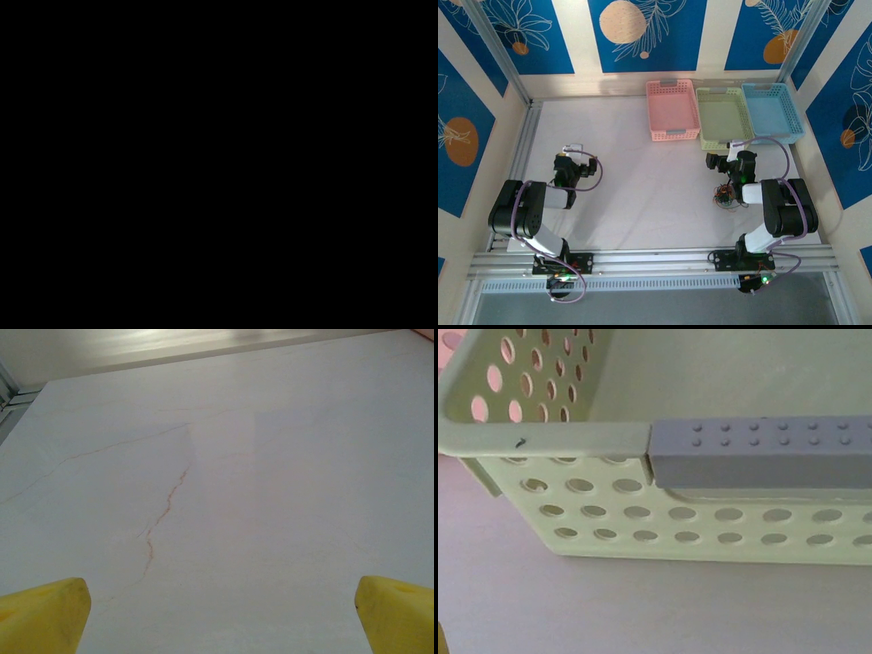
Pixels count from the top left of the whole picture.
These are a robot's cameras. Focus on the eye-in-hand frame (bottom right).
Operator: How much lateral travel brings the tool tip in line with the green basket near <758, 334>?
Options: right 0.05 meters | left 0.05 meters
Robot: right 0.05 meters
Operator: How far past the fingertips, in the pointing direction, is the green basket near <758, 334>?
Options: 0.40 meters | 0.19 meters
Robot: 0.19 meters
Operator: What is the remaining forward travel for the fingers to reach the grey handle near <837, 448>?
Robot: 0.02 meters
